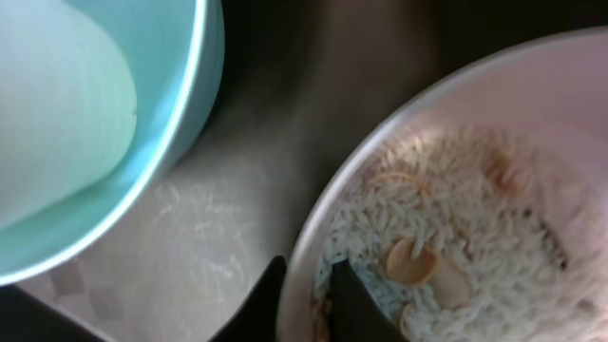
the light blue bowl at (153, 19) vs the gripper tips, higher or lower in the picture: Higher.
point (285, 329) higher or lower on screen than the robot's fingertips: Lower.
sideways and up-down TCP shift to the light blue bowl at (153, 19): Left 4.8cm and up 7.4cm.
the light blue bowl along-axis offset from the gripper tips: 3.8cm.
